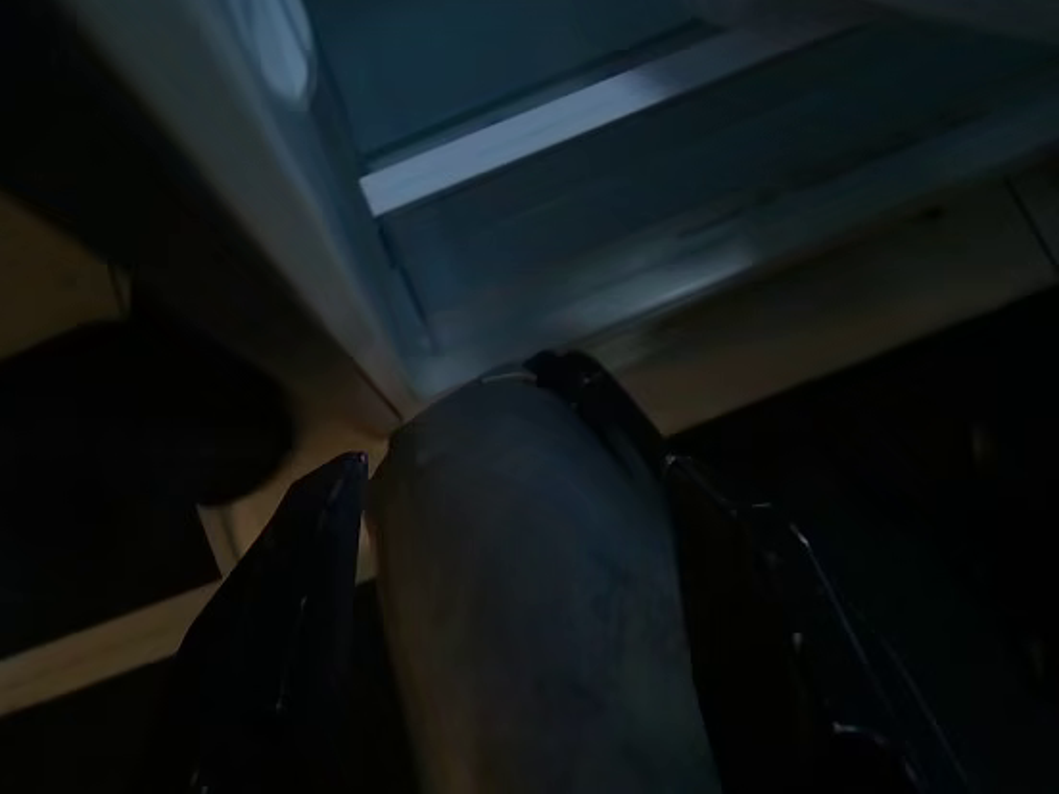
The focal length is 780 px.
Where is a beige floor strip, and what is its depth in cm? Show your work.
Pixel: (123, 645)
Edges: (14, 656), (32, 704)
Span in pixels = sqrt((32 - 14)**2 + (704 - 656)**2) = 51 px
Actual span ~ 3.3 cm
Distance = focal length * actual span / span in pixels = 780 * 3.3 / 51 = 50.5 cm
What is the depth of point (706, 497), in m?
0.094
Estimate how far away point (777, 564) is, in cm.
7.9
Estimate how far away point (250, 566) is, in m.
0.082
